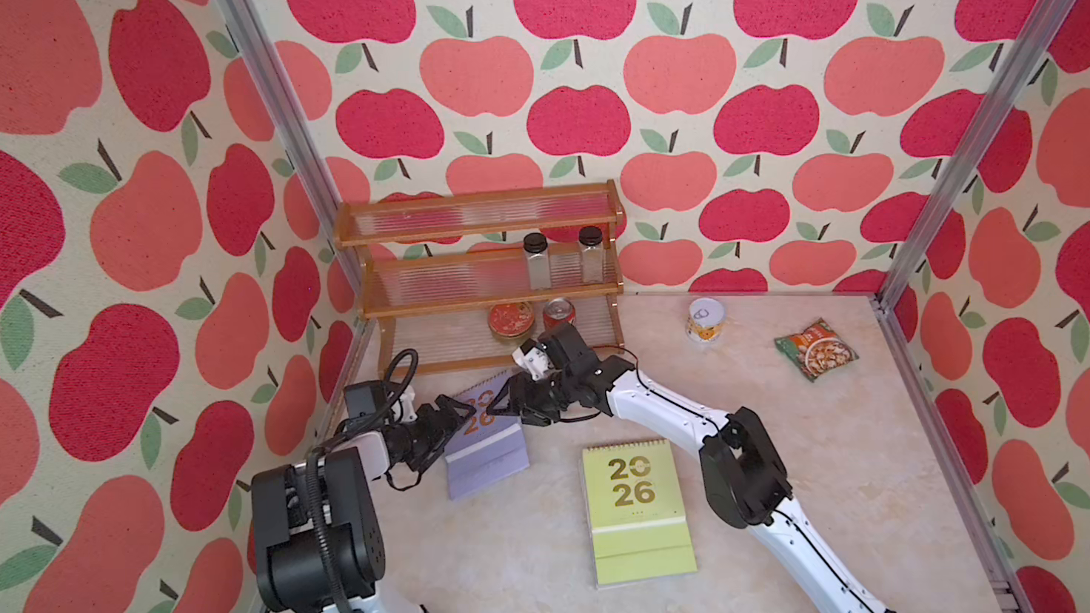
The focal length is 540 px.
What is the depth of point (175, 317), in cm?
69.8
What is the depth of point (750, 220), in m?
1.125
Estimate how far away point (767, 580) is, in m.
0.835
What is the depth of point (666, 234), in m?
1.154
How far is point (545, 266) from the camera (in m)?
0.985
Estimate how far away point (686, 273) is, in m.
1.230
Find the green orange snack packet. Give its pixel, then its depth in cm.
(814, 351), 109.3 cm
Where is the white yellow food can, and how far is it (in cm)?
(706, 315), 111.3 cm
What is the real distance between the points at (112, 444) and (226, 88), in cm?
51.6
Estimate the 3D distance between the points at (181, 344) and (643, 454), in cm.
67.4
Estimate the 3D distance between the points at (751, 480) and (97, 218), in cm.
79.2
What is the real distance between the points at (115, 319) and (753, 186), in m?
1.000
